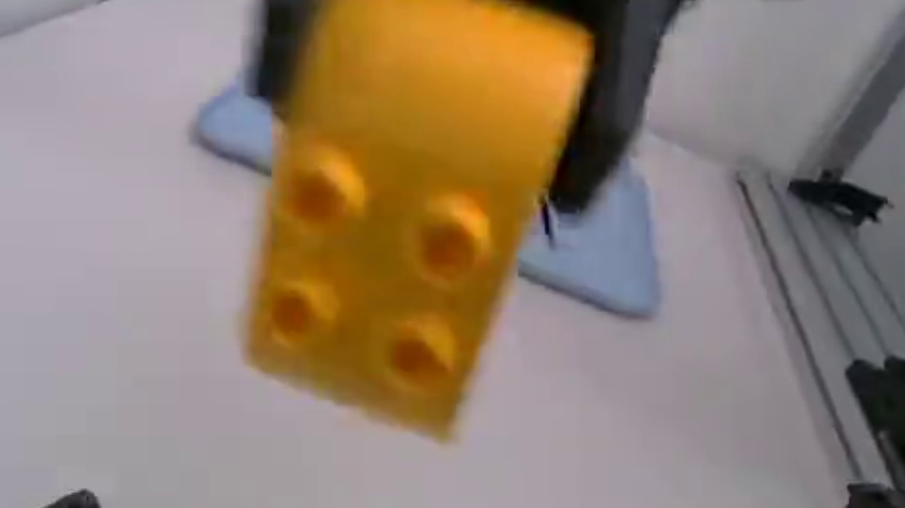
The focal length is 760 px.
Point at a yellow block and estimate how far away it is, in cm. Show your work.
Location: (409, 222)
Opposite edges: (277, 149), (522, 236)
Size in pixels = √((522 - 277)² + (236 - 149)²) = 260 px
Actual size ≈ 3.0 cm
Depth = focal length · actual size / size in pixels = 760 · 3.0 / 260 = 8.8 cm
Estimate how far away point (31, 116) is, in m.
0.503
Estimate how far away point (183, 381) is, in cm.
36.9
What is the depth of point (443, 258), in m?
0.087
